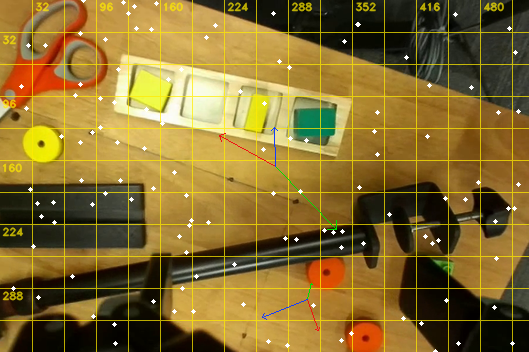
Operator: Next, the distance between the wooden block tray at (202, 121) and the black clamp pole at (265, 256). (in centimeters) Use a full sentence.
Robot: A string stretched from the wooden block tray at (202, 121) to the black clamp pole at (265, 256) would measure 14.1 cm.
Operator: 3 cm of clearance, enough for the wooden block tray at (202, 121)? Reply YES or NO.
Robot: NO
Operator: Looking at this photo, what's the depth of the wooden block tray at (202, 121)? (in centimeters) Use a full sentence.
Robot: The wooden block tray at (202, 121) is at a depth of 40.6 cm.
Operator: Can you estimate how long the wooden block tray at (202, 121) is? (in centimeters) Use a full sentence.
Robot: In real life, the wooden block tray at (202, 121) is about 21.4 cm long.
